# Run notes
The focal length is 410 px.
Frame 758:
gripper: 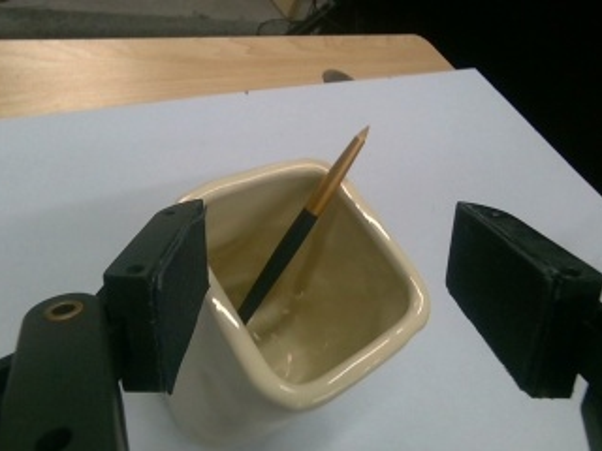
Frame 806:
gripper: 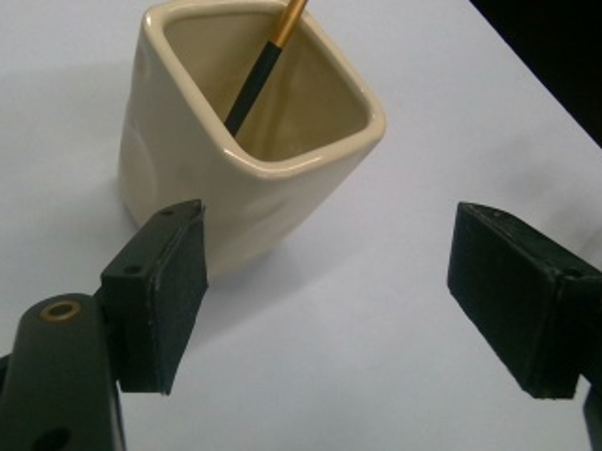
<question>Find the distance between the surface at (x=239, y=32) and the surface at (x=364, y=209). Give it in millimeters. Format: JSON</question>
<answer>{"value_mm": 160}</answer>
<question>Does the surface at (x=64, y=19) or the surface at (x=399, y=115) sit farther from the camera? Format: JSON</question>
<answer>{"value": "surface at (x=399, y=115)"}</answer>
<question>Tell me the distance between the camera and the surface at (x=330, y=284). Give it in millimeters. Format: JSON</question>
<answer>{"value_mm": 255}</answer>
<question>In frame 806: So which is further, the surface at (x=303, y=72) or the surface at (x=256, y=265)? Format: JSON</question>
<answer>{"value": "surface at (x=256, y=265)"}</answer>
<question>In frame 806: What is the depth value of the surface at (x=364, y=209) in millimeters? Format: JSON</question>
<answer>{"value_mm": 299}</answer>
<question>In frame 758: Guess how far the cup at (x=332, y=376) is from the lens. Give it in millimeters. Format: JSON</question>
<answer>{"value_mm": 122}</answer>
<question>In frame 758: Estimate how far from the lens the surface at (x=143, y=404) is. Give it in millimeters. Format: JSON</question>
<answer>{"value_mm": 192}</answer>
